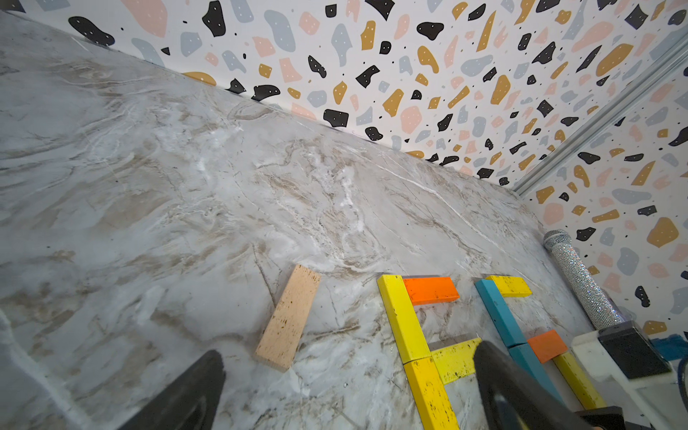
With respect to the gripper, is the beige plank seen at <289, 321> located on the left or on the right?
left
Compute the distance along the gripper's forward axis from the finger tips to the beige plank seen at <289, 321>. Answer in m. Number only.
0.090
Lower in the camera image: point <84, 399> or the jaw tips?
point <84, 399>
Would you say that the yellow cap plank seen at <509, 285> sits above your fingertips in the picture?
yes
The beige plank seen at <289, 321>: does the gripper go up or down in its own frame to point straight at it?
down
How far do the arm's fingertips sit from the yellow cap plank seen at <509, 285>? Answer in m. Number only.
0.409
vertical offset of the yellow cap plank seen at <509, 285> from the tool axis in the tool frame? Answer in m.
0.174 down
